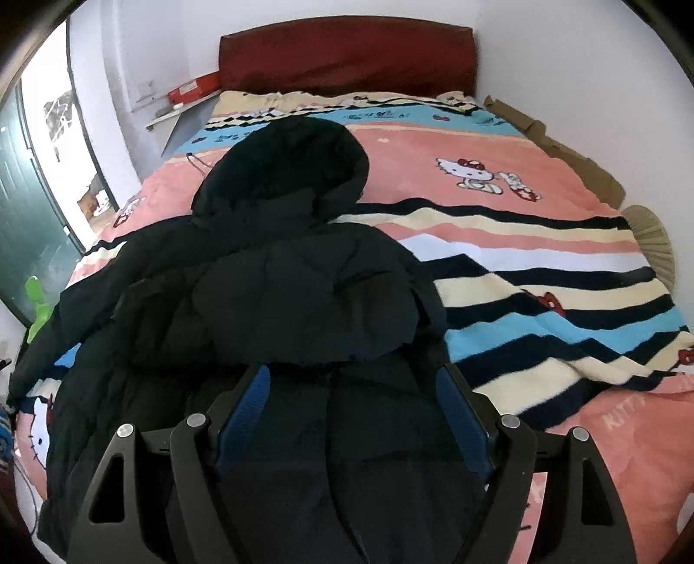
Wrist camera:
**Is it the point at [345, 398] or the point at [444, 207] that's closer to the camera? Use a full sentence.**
Weighing the point at [345, 398] against the point at [444, 207] for camera distance, the nearer is the point at [345, 398].

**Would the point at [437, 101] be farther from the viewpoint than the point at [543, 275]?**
Yes

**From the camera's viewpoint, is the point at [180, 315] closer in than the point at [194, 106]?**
Yes

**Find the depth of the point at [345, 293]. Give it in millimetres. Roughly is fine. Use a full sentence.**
The camera sees the point at [345, 293] at a depth of 265 mm.

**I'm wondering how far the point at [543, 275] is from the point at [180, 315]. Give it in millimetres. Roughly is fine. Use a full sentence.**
The point at [180, 315] and the point at [543, 275] are 503 mm apart.

